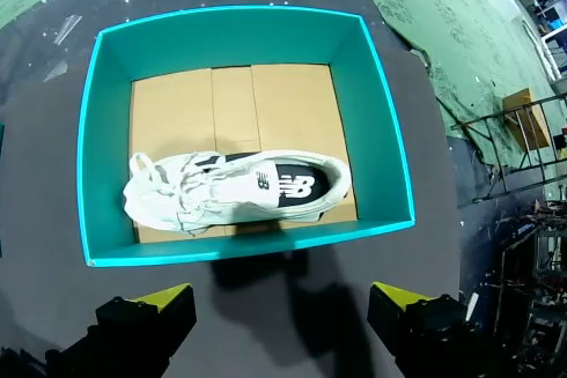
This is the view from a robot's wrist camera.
The distance from the camera to the white sneaker located at 190,193 is 26.1 cm.
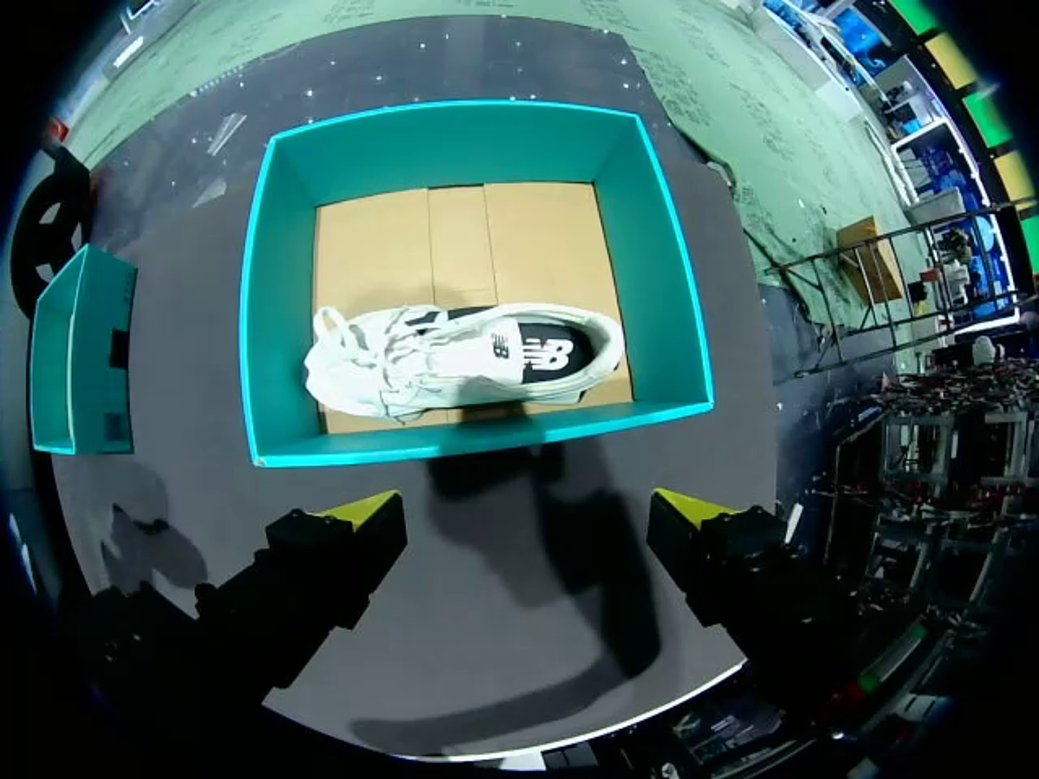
The distance from the camera to the white sneaker located at 395,364 is 26.2 cm.
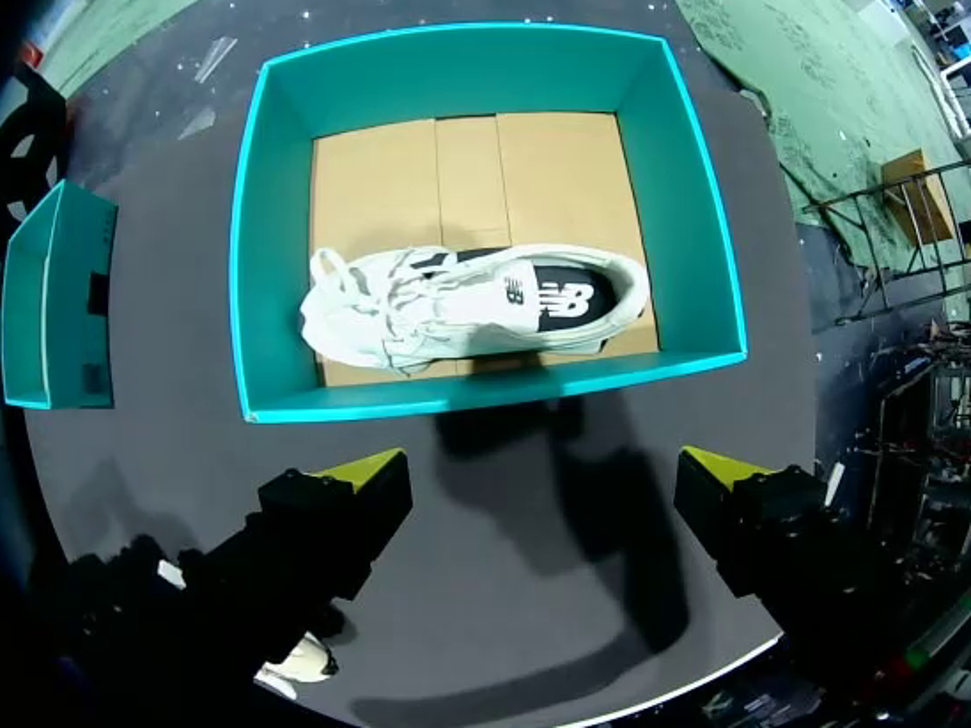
The distance from the camera to the white sneaker located at 399,310 is 26.2 cm.
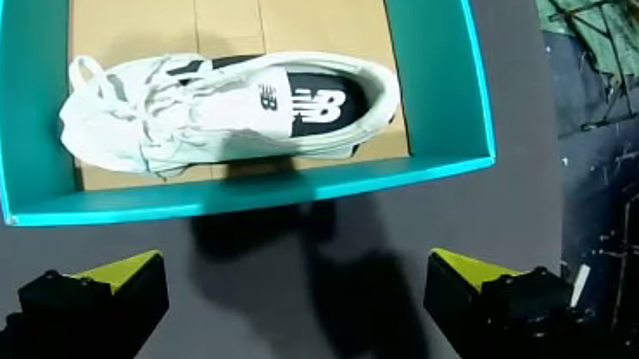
The distance from the camera to the white sneaker located at 159,116 is 26.1 cm.
